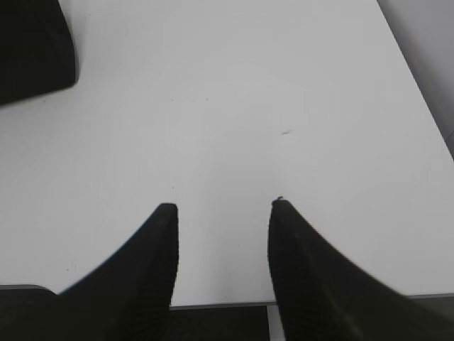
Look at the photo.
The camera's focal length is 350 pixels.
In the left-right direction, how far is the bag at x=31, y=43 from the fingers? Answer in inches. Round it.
Looks like 8 in left.
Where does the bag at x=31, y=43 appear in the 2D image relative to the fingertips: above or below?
The bag at x=31, y=43 appears above the fingertips in the 2D image.
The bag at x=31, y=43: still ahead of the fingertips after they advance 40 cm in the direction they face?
no
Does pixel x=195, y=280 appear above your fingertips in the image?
No.
